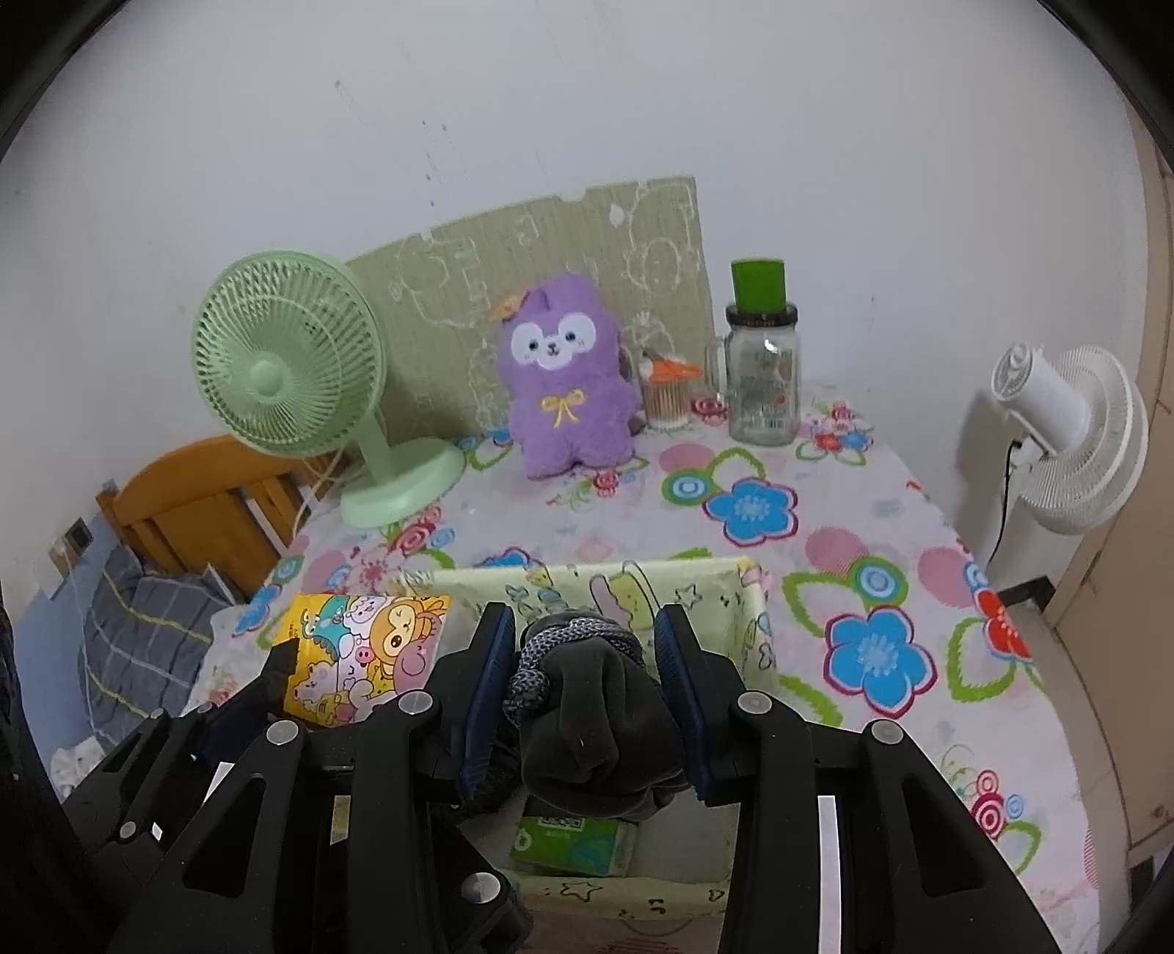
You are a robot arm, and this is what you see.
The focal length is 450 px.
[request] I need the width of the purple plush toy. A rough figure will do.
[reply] 5 inches
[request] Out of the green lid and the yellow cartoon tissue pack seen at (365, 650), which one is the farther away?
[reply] The green lid
